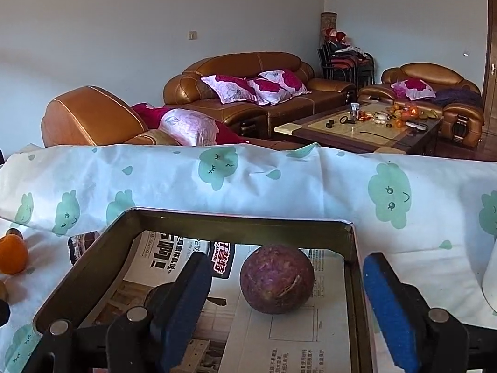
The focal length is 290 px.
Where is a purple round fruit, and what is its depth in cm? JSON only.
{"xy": [276, 279], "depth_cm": 16.6}
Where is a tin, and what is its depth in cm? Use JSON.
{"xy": [132, 249], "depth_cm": 23.5}
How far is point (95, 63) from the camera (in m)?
1.822
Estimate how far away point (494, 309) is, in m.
0.170
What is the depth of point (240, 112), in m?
2.067
